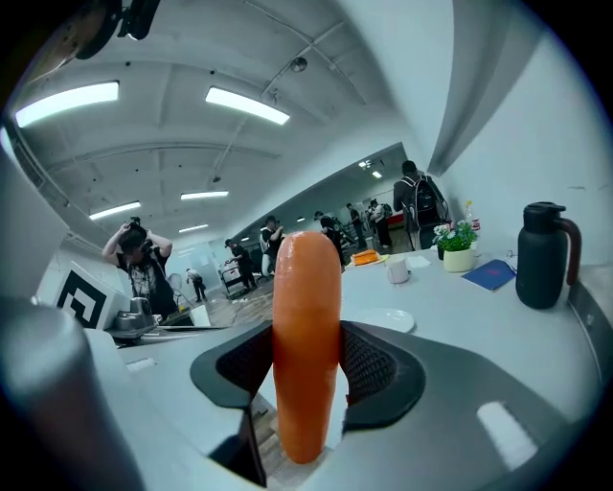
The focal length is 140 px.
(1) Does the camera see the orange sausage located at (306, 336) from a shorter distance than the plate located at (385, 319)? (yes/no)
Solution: Yes
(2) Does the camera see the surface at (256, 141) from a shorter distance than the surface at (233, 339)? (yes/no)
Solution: No
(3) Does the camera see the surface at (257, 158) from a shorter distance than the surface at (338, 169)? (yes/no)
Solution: No
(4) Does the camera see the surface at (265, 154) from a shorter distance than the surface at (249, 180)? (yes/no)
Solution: Yes
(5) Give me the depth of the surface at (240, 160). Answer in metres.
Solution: 3.02 m
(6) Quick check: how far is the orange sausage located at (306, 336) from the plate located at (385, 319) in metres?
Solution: 0.36 m
